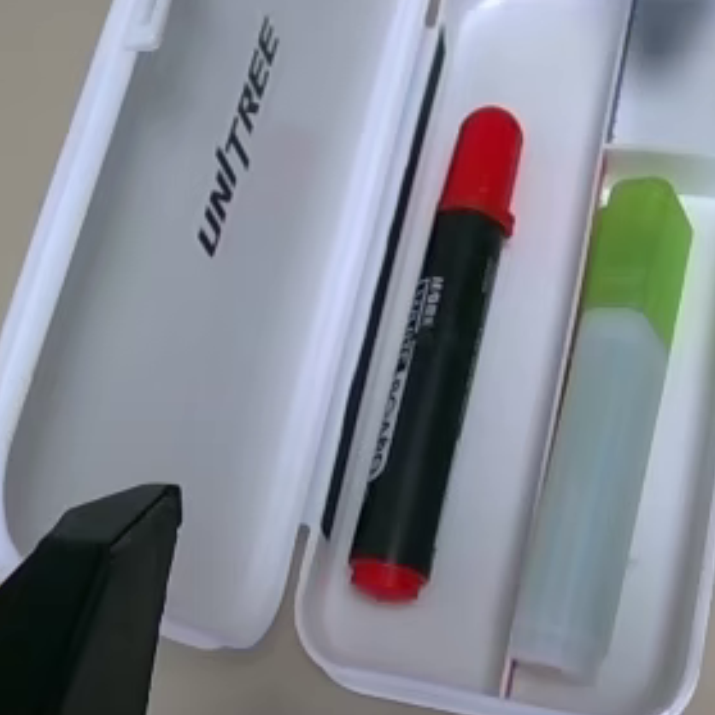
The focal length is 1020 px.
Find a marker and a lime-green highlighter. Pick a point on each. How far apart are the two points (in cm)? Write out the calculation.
Marker: pixel (393, 547), depth ≈ 21.9 cm
Lime-green highlighter: pixel (577, 565), depth ≈ 21.1 cm
Gap across the image ≈ 3.9 cm
Depth gap = 21.9 - 21.1 = 0.8 cm
Straight-line distance = sqrt(gap across the image^2 + depth gap^2) = sqrt(3.9^2 + 0.8^2) = 4.0 cm
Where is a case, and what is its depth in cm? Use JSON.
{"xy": [201, 336], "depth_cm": 19.7}
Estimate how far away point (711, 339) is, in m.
0.230
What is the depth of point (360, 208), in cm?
24.1
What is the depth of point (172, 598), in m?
0.191
